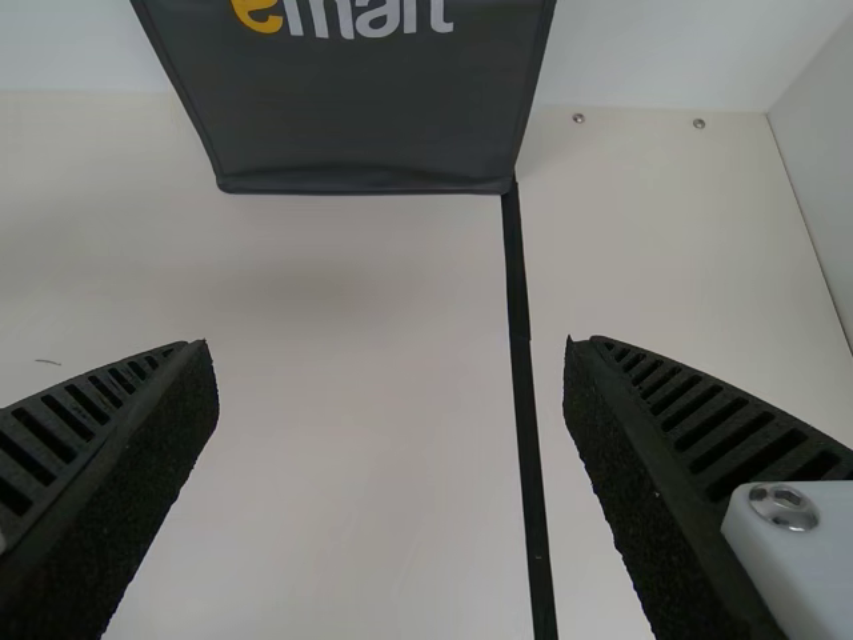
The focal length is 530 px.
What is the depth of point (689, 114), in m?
0.60
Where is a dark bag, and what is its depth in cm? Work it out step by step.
Location: (312, 96)
Endpoints: (180, 96), (532, 96)
Apparent size = 532 − 180 = 352 px
Physical size ≈ 28.9 cm
Depth = focal length × physical size / apparent size = 530 × 28.9 / 352 = 43.5 cm
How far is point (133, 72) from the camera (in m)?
0.56
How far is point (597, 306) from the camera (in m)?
0.49
